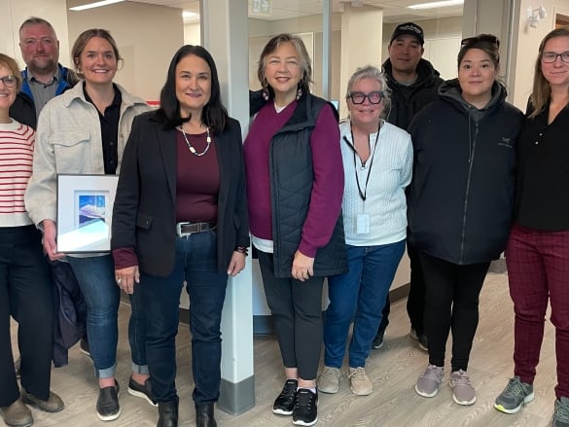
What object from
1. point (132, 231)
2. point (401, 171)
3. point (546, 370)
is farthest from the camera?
point (546, 370)

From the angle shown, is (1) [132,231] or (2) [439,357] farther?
(2) [439,357]

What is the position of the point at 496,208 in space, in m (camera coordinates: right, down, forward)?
(0.84, -0.02, 2.30)

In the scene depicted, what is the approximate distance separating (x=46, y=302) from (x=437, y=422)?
168 cm

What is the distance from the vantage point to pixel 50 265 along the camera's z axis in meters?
2.33

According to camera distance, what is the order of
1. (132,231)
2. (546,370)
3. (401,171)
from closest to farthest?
(132,231) → (401,171) → (546,370)

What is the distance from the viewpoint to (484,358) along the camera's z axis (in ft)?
9.90

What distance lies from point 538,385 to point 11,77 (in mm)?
2641

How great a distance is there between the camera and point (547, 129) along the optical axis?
7.05 ft

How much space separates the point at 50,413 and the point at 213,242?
1130 mm

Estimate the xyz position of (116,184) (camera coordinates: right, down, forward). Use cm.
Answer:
(-63, -11, 213)

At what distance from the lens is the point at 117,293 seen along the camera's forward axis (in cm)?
235

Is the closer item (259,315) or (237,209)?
(237,209)

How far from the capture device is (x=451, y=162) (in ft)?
7.59

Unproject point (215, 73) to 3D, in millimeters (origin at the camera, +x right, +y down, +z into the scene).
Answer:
(-245, -497, 2021)

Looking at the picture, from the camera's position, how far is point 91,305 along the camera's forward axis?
2302 mm

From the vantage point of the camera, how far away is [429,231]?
7.83 feet

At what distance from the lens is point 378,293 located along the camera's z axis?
2.58 meters

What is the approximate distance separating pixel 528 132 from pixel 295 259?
101cm

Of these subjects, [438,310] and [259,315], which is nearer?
[438,310]

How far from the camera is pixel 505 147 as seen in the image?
7.43 feet

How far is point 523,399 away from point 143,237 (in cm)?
175

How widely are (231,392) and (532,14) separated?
3696 millimetres
